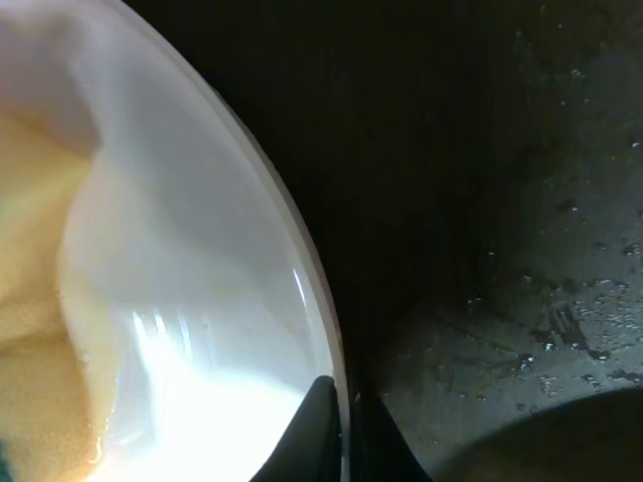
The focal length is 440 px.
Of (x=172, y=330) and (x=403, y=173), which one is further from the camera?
(x=172, y=330)

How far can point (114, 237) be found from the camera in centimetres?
11.0

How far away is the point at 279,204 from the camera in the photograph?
0.304ft

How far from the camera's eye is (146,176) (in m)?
0.102

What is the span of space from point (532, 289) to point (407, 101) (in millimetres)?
43

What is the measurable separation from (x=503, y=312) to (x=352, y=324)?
0.032 m

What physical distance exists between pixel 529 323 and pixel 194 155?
7.8 cm

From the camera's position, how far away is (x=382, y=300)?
3.68 inches

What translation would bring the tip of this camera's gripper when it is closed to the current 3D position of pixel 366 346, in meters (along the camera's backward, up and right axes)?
(-0.003, 0.011, 0.006)

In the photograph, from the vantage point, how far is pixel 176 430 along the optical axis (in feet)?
0.387

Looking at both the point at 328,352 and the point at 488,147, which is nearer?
the point at 488,147

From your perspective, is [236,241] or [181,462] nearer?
[236,241]

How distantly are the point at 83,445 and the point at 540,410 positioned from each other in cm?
12.4

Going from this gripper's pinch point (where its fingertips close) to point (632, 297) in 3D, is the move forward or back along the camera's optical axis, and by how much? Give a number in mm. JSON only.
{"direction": "back", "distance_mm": 19}

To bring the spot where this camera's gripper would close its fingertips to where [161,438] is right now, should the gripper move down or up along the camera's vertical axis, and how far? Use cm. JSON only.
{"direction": "down", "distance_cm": 1.9}

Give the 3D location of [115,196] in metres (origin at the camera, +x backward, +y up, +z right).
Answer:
(-0.107, 0.011, -0.049)

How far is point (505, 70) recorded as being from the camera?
0.074m

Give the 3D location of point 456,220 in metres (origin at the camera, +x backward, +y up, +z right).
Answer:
(-0.084, 0.004, 0.026)

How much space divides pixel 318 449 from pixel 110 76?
8.8 cm

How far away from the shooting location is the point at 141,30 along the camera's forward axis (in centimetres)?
9.5

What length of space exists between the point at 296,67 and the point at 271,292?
0.048 m

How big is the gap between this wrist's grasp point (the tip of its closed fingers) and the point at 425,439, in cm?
2.3

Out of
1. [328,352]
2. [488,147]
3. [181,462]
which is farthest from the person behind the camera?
[181,462]

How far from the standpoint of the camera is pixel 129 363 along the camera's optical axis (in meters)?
0.119

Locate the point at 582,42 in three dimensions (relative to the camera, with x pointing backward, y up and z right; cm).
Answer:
(-6.9, 3.3, 4.3)

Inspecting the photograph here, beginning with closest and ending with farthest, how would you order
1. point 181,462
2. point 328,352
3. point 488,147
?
point 488,147 < point 328,352 < point 181,462

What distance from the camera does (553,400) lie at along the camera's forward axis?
0.086 m
